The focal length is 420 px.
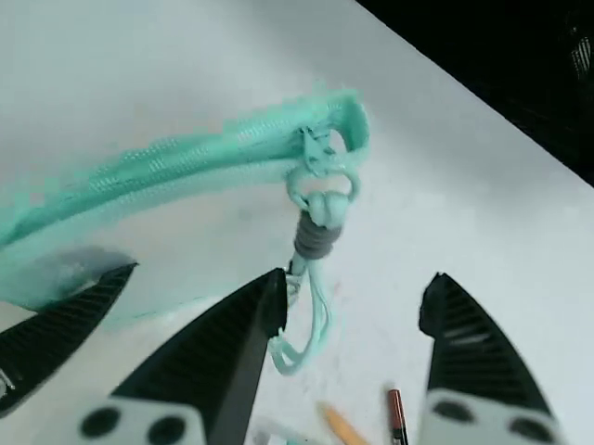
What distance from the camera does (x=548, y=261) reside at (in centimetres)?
39.1

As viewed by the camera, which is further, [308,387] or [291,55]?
[291,55]

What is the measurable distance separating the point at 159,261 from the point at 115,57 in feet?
0.638

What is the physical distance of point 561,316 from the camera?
0.373 meters

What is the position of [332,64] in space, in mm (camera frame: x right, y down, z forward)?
(25, -160, 423)

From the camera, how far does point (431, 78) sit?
0.443 meters

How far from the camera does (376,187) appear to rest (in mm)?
383

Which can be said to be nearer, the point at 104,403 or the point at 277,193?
the point at 104,403

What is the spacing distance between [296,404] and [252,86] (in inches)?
11.02

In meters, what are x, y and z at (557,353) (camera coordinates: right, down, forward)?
(0.214, 0.112, 0.359)

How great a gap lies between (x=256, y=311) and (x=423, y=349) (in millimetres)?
260

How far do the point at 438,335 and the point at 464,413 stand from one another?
0.027 meters

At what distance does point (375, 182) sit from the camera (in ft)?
1.263

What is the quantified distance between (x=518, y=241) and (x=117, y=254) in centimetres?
35.1

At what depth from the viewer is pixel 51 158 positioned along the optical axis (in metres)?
0.335

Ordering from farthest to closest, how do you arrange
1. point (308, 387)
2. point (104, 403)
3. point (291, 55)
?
1. point (291, 55)
2. point (308, 387)
3. point (104, 403)

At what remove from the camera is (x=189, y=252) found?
0.334 metres

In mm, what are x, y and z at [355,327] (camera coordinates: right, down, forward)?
(39, 84, 334)

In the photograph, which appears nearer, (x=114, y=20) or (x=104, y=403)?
(x=104, y=403)

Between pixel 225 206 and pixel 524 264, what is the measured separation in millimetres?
275

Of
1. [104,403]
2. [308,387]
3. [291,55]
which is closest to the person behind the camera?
[104,403]

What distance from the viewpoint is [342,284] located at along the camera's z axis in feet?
1.128

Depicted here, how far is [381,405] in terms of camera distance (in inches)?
12.46
